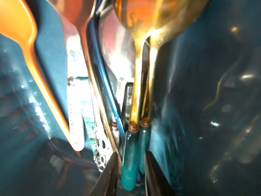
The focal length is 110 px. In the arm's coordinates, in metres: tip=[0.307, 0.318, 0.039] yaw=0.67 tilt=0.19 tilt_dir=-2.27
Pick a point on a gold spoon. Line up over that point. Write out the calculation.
Gold spoon: at (129, 161)
Going straight down, the gripper lands at: (131, 158)
Gap right in the image ≈ -0.001 m
Gap up in the image ≈ 0.001 m
Image right, in the arm's axes = (cos(yaw), sin(yaw)) = (cos(0.67), sin(0.67)) = (0.784, 0.621)
Image up, in the arm's axes = (-sin(yaw), cos(yaw)) = (-0.621, 0.784)
Move = gap right × image right + gap up × image up = -0.001 × (0.784, 0.621) + 0.001 × (-0.621, 0.784) = (-0.001, 0.000) m
New position = tip + move = (0.307, 0.318) + (-0.001, 0.000) = (0.306, 0.318) m
Length of the move = √((-0.001)² + 0.000²) = 0.001 m
Lined up already (within 0.02 m)? 0.001 < 0.02, so yes
